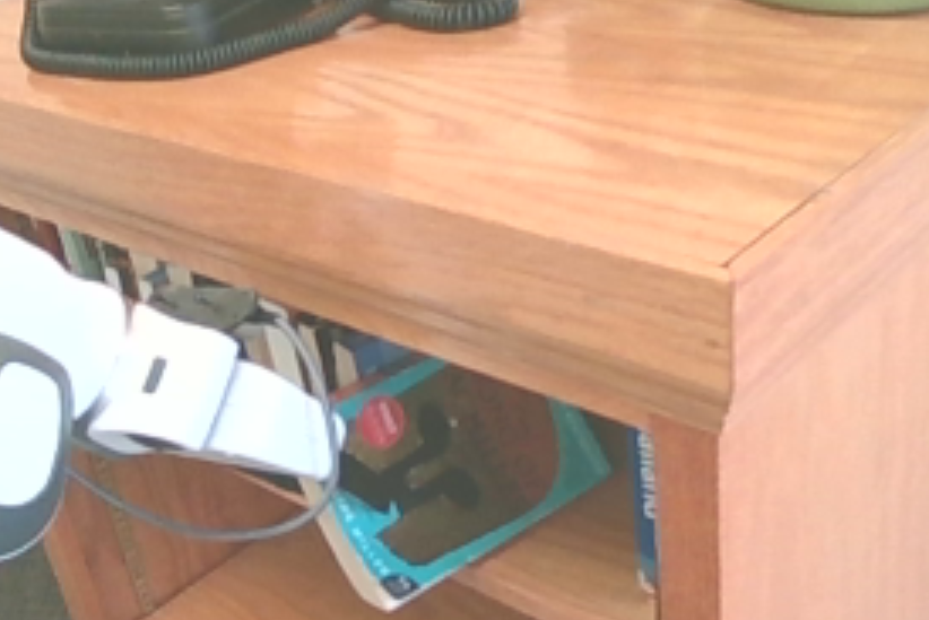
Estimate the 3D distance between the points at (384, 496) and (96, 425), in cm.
20.3
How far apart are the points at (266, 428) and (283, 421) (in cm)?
1.0
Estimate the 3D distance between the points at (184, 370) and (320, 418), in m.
0.078
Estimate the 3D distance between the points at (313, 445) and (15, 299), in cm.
17.2
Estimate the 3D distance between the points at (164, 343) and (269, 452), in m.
0.080
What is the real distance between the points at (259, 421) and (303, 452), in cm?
3.1
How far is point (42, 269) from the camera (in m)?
0.672
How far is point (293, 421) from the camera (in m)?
0.706
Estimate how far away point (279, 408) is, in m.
0.702
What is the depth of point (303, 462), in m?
0.711
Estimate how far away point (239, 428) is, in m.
0.694
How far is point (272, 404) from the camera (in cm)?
70.0
